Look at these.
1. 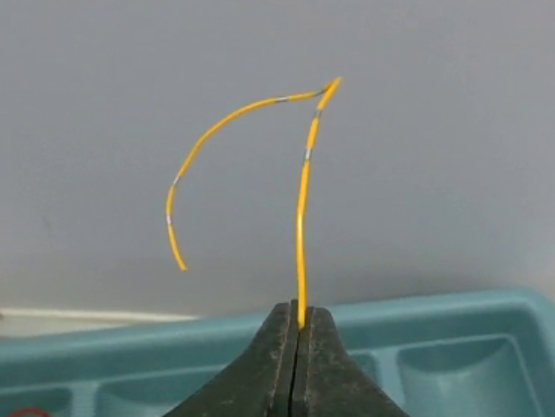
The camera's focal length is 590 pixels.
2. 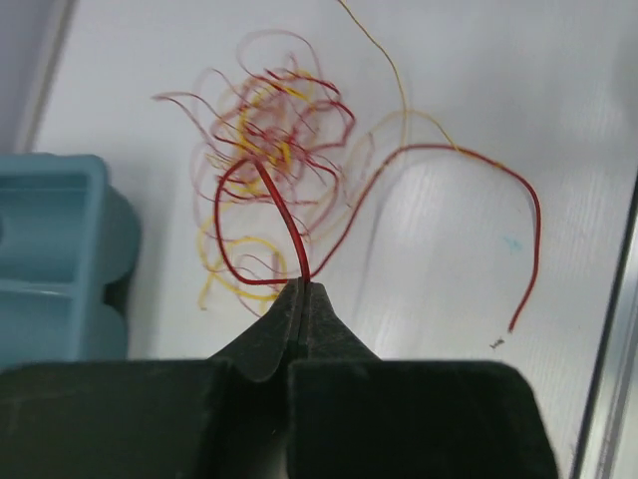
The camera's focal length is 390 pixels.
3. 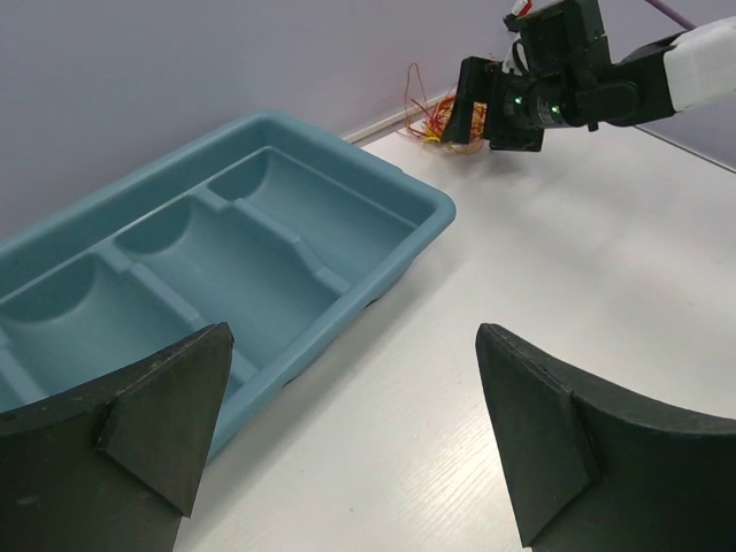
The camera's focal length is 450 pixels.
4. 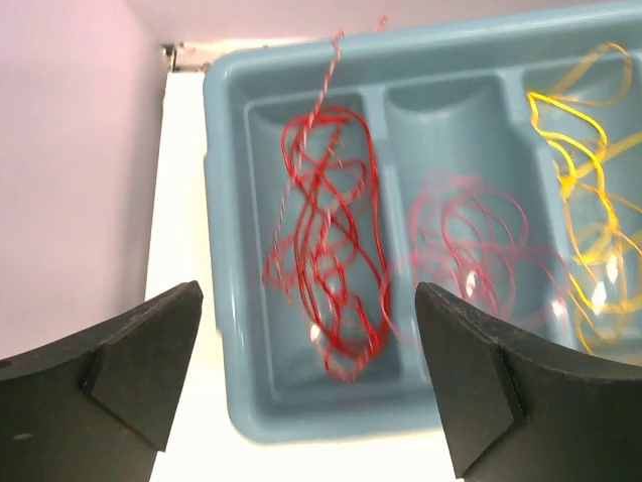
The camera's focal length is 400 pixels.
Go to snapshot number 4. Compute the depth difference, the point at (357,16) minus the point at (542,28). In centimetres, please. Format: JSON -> {"result_cm": 7.8}
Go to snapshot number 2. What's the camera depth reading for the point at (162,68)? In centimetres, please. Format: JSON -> {"result_cm": 48.3}
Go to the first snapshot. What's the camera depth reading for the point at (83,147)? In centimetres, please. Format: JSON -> {"result_cm": 40.0}
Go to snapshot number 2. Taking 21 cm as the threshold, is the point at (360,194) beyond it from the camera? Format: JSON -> {"result": true}
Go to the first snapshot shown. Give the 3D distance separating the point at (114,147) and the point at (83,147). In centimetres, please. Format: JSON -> {"result_cm": 2.1}
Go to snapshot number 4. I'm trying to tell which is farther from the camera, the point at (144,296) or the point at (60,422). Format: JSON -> {"result": "point at (144,296)"}
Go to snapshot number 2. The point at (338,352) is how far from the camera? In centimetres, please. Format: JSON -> {"result_cm": 8.1}
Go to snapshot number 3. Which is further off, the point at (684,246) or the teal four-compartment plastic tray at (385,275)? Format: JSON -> {"result": "point at (684,246)"}
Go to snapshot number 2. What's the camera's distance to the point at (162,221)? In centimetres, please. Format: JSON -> {"result_cm": 45.2}
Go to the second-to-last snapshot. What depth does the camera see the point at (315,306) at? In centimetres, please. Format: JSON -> {"result_cm": 44.0}
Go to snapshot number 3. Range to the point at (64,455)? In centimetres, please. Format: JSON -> {"result_cm": 7.0}
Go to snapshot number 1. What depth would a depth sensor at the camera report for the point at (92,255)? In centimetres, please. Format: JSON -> {"result_cm": 49.9}
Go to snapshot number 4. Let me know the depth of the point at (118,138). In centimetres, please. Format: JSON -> {"result_cm": 34.7}
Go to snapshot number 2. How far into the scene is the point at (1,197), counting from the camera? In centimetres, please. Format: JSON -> {"result_cm": 47.9}
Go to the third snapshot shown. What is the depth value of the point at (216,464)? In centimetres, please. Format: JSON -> {"result_cm": 37.1}
